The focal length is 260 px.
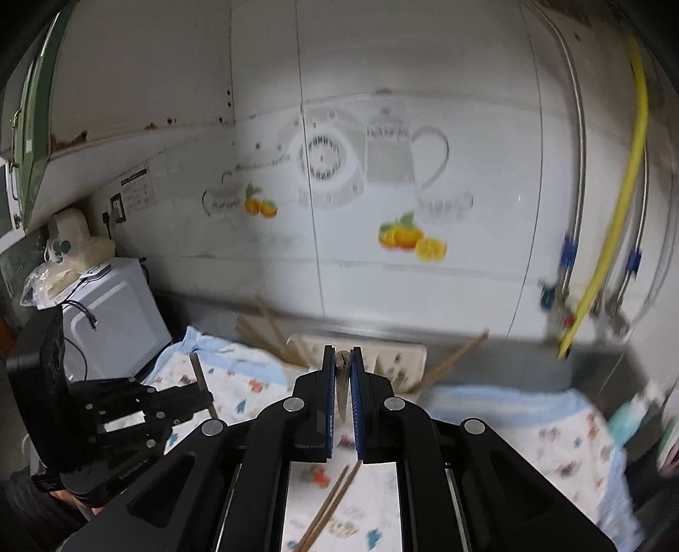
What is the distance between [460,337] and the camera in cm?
39.6

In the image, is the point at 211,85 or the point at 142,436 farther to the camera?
the point at 211,85

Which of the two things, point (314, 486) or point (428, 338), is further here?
point (428, 338)

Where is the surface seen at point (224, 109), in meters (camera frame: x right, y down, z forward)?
(-0.179, -0.280, 0.309)

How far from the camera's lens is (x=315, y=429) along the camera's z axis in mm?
71

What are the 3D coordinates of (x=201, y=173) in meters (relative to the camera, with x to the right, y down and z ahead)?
(-0.255, -0.215, 0.403)

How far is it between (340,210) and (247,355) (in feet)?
1.168

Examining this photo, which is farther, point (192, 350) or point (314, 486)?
point (192, 350)

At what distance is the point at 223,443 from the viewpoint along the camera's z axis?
0.061 m

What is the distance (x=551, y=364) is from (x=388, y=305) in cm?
33.0

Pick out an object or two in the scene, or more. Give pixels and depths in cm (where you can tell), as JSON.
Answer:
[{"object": "cloth", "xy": [564, 442]}, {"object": "holder", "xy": [394, 357], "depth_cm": 35.6}, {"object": "white appliance", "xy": [114, 319]}]

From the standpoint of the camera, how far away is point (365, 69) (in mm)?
251

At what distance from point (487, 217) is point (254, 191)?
0.355m

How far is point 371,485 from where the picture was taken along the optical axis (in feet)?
0.960

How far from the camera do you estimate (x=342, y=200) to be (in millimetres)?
358

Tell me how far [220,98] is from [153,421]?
16.63 inches

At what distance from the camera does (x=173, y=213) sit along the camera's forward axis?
0.472 m

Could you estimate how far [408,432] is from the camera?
0.065m
